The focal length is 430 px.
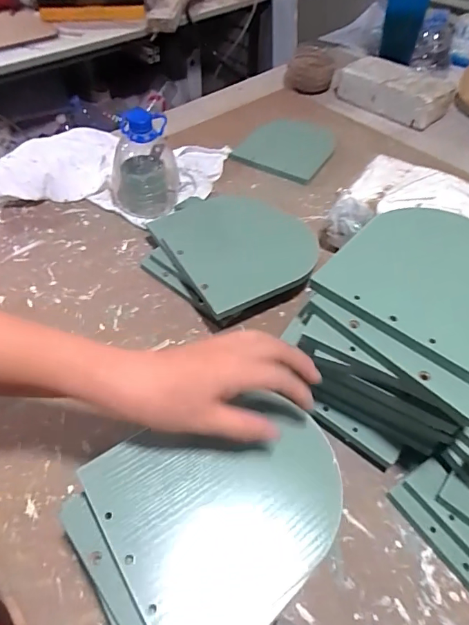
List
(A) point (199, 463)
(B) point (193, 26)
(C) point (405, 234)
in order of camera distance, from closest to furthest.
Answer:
1. (A) point (199, 463)
2. (C) point (405, 234)
3. (B) point (193, 26)

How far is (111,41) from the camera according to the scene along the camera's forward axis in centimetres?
131.0

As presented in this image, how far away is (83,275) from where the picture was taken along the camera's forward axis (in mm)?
568

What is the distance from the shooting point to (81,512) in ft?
1.078

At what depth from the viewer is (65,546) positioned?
36.8cm

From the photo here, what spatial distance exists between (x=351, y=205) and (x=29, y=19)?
4.527 ft

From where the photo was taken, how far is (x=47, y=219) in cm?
64.7

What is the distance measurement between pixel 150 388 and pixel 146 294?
0.926 ft

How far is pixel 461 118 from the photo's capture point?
833mm

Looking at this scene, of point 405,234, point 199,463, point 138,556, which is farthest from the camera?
point 405,234

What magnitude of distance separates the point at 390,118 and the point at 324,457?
750mm

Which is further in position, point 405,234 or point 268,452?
point 405,234

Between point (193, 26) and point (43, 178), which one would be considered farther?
point (193, 26)

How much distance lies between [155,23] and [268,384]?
52.64 inches

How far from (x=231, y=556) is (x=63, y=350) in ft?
0.592

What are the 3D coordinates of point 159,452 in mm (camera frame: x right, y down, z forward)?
(-58, 107, 337)

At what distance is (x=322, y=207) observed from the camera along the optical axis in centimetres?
65.6

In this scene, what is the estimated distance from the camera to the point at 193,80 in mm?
1822

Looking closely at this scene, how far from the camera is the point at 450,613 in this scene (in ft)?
1.152

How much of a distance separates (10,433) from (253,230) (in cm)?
33.9

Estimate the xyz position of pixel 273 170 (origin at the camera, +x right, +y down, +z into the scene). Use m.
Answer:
(0.066, -0.244, 0.735)

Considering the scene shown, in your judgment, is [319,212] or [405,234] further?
[319,212]

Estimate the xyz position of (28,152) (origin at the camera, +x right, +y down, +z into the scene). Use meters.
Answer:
(-0.321, -0.251, 0.661)
